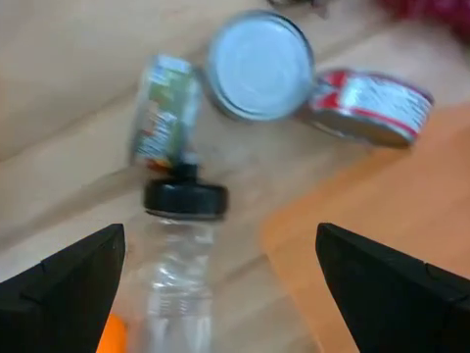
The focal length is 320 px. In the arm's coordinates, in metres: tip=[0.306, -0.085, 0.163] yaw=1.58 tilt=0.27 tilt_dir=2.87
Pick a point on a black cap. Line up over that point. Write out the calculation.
Black cap: pixel (186, 200)
Where the gripper would land: (196, 192)
Gap right in the picture ≈ -0.006 m
Gap up in the picture ≈ -0.006 m
Picture right, in the arm's axes = (cos(yaw), sin(yaw)) = (cos(1.58), sin(1.58)) = (-0.009, 1.000)
Picture up, in the arm's axes = (-sin(yaw), cos(yaw)) = (-1.000, -0.009)
Move = gap right × picture right + gap up × picture up = -0.006 × (-0.009, 1.000) + (-0.006) × (-1.000, -0.009) = (0.006, -0.006) m
Goal = tip + move = (0.306, -0.085) + (0.006, -0.006) = (0.312, -0.091) m
Distance to move = √(0.006² + (-0.006)²) = 0.008 m
Already lined up (within 0.02 m)? 0.008 < 0.02, so yes
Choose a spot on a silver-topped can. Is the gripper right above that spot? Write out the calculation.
Silver-topped can: pixel (258, 64)
Where the gripper would land: (196, 192)
Gap right in the picture ≈ 0.054 m
Gap up in the picture ≈ 0.099 m
Picture right, in the arm's axes = (cos(yaw), sin(yaw)) = (cos(1.58), sin(1.58)) = (-0.009, 1.000)
Picture up, in the arm's axes = (-sin(yaw), cos(yaw)) = (-1.000, -0.009)
Move = gap right × picture right + gap up × picture up = 0.054 × (-0.009, 1.000) + 0.099 × (-1.000, -0.009) = (-0.099, 0.053) m
Goal = tip + move = (0.306, -0.085) + (-0.099, 0.053) = (0.207, -0.032) m
Distance to move = √((-0.099)² + 0.053²) = 0.112 m
Lined up (within 0.02 m)? 0.112 ≥ 0.02, so no
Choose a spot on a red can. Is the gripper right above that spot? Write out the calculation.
Red can: pixel (371, 101)
Where the gripper would land: (196, 192)
Gap right in the picture ≈ 0.122 m
Gap up in the picture ≈ 0.063 m
Picture right, in the arm's axes = (cos(yaw), sin(yaw)) = (cos(1.58), sin(1.58)) = (-0.009, 1.000)
Picture up, in the arm's axes = (-sin(yaw), cos(yaw)) = (-1.000, -0.009)
Move = gap right × picture right + gap up × picture up = 0.122 × (-0.009, 1.000) + 0.063 × (-1.000, -0.009) = (-0.064, 0.121) m
Goal = tip + move = (0.306, -0.085) + (-0.064, 0.121) = (0.242, 0.036) m
Distance to move = √((-0.064)² + 0.121²) = 0.137 m
Lined up (within 0.02 m)? 0.137 ≥ 0.02, so no
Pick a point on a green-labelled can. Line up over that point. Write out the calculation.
Green-labelled can: pixel (167, 108)
Where the gripper would land: (196, 192)
Gap right in the picture ≈ -0.018 m
Gap up in the picture ≈ 0.055 m
Picture right, in the arm's axes = (cos(yaw), sin(yaw)) = (cos(1.58), sin(1.58)) = (-0.009, 1.000)
Picture up, in the arm's axes = (-sin(yaw), cos(yaw)) = (-1.000, -0.009)
Move = gap right × picture right + gap up × picture up = -0.018 × (-0.009, 1.000) + 0.055 × (-1.000, -0.009) = (-0.055, -0.018) m
Goal = tip + move = (0.306, -0.085) + (-0.055, -0.018) = (0.251, -0.103) m
Distance to move = √((-0.055)² + (-0.018)²) = 0.058 m
Already lined up (within 0.02 m)? 0.058 ≥ 0.02, so no
